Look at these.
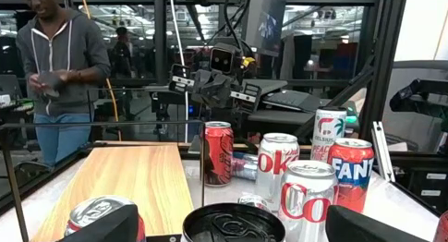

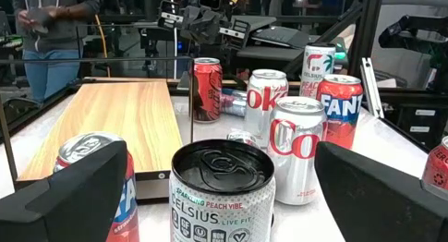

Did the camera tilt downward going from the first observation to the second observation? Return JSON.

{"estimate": "yes"}

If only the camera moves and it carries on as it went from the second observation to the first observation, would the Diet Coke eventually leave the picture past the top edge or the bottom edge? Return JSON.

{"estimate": "the bottom edge"}

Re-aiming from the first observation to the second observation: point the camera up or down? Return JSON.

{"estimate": "down"}

